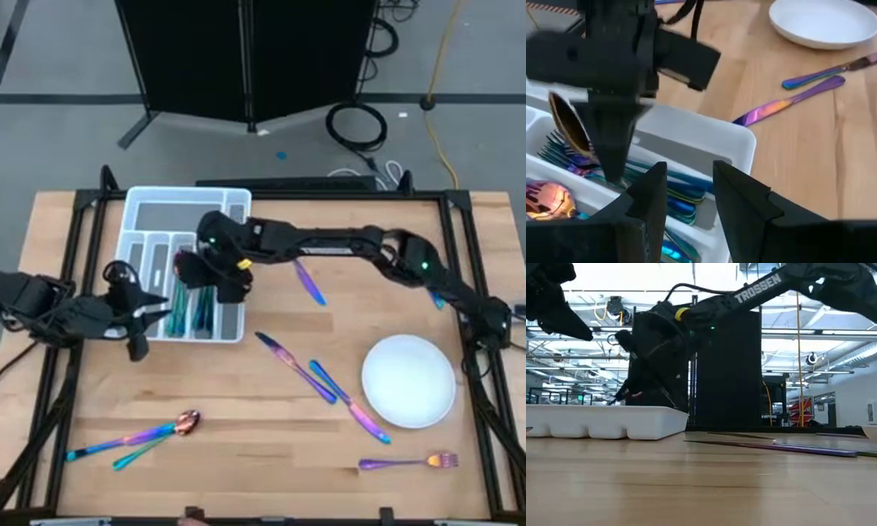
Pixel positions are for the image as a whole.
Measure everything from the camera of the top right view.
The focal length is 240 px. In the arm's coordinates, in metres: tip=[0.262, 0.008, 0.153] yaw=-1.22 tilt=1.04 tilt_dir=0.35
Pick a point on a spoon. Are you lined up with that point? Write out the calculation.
Spoon: pixel (570, 124)
Going straight down, the gripper lands at: (682, 252)
Offset right in the picture ≈ -0.101 m
Offset up in the picture ≈ 0.089 m
Picture right, in the arm's axes = (cos(yaw), sin(yaw)) = (cos(-1.22), sin(-1.22)) = (0.344, -0.939)
Picture up, in the arm's axes = (-sin(yaw), cos(yaw)) = (0.939, 0.344)
Move = offset right × picture right + offset up × picture up = -0.101 × (0.344, -0.939) + 0.089 × (0.939, 0.344) = (0.049, 0.125) m
New position = tip + move = (0.262, 0.008) + (0.049, 0.125) = (0.311, 0.133) m
Distance to move = √(0.049² + 0.125²) = 0.134 m
Lined up (within 0.02 m)? 0.134 ≥ 0.02, so no
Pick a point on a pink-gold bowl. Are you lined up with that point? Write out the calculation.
Pink-gold bowl: pixel (543, 201)
Going straight down, the gripper lands at: (682, 252)
Offset right in the picture ≈ -0.142 m
Offset up in the picture ≈ 0.048 m
Picture right, in the arm's axes = (cos(yaw), sin(yaw)) = (cos(-1.22), sin(-1.22)) = (0.344, -0.939)
Picture up, in the arm's axes = (-sin(yaw), cos(yaw)) = (0.939, 0.344)
Move = offset right × picture right + offset up × picture up = -0.142 × (0.344, -0.939) + 0.048 × (0.939, 0.344) = (-0.004, 0.150) m
New position = tip + move = (0.262, 0.008) + (-0.004, 0.150) = (0.258, 0.158) m
Distance to move = √((-0.004)² + 0.150²) = 0.150 m
Lined up (within 0.02 m)? 0.150 ≥ 0.02, so no
